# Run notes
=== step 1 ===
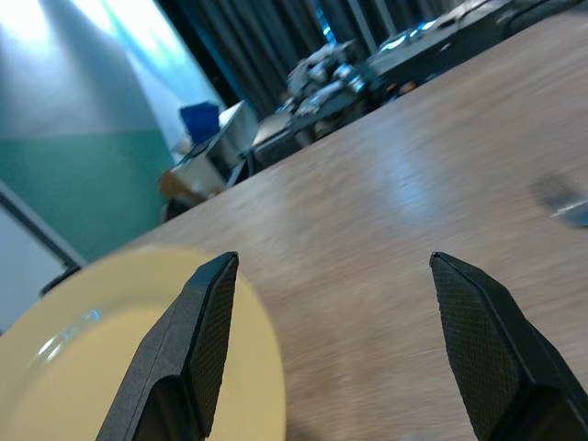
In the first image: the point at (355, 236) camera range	0.370 m
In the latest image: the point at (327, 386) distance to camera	0.240 m
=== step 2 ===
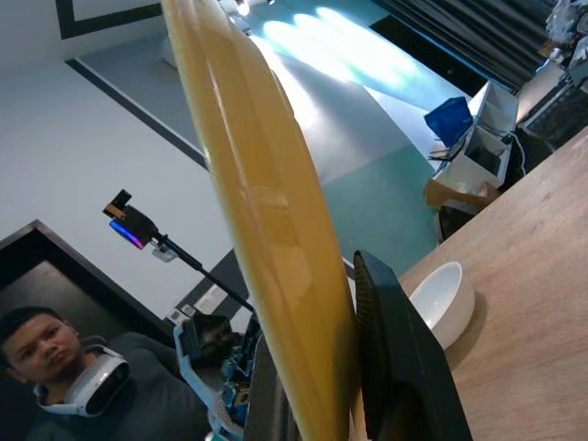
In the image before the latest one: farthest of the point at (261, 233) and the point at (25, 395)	The point at (261, 233)
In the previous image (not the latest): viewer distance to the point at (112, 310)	0.226 m
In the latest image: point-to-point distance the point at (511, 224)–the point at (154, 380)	0.895 m
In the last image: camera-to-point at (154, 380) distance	0.954 m
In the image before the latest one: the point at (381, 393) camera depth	0.216 m
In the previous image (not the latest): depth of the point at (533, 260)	0.235 m
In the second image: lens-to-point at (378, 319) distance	0.072 m
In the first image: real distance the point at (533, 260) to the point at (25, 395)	0.320 m
